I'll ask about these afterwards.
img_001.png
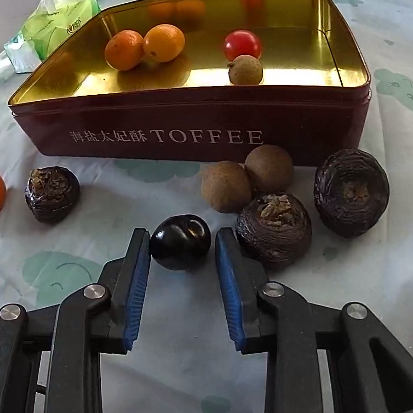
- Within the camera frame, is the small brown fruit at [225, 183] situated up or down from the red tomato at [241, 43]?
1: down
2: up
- 1: down
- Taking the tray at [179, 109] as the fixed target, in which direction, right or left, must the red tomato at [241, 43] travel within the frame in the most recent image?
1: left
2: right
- 1: left
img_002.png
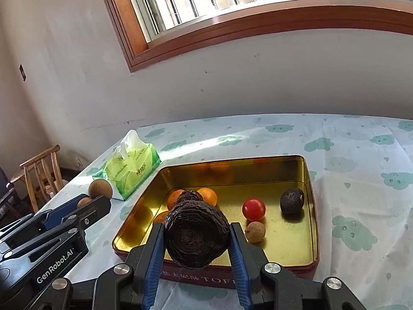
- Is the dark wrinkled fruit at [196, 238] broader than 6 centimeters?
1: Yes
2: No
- 2: No
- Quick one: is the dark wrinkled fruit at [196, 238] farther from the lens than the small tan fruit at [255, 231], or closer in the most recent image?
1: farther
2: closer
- 2: closer
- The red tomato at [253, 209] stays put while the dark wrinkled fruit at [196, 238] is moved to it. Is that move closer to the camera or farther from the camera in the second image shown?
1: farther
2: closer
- 1: farther
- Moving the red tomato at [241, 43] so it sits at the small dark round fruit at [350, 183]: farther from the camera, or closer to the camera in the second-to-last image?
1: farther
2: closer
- 2: closer
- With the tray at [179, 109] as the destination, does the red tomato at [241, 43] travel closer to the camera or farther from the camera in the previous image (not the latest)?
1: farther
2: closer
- 2: closer
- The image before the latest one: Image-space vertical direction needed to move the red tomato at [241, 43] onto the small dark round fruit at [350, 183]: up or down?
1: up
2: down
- 2: down
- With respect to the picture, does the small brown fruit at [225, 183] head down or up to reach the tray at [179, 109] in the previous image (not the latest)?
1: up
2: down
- 1: up
